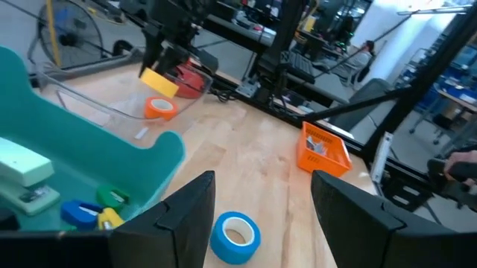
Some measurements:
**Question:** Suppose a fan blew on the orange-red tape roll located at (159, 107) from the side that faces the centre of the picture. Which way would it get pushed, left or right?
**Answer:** Left

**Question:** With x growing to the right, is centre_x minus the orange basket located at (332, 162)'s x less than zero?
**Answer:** Yes

